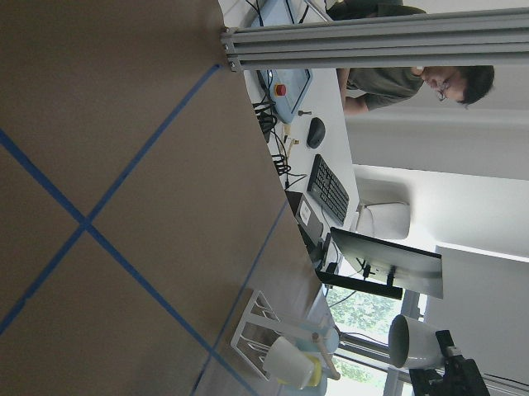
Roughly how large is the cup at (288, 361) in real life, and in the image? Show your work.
True size ≈ 9.2 cm
Edges: (269, 350), (311, 375)
Size in the image = √((311 − 269)² + (375 − 350)²) = 49 px
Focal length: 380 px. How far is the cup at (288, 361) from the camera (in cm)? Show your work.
Distance from the camera = focal length × true size ÷ size in the image = 380 × 9.2 ÷ 49 = 71.3 cm
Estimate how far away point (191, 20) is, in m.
0.58
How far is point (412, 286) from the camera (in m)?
1.36
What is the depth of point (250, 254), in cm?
83.3
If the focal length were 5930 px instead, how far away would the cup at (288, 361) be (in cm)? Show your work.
Distance from the camera = focal length × true size ÷ size in the image = 5930 × 9.2 ÷ 49 = 1113.4 cm
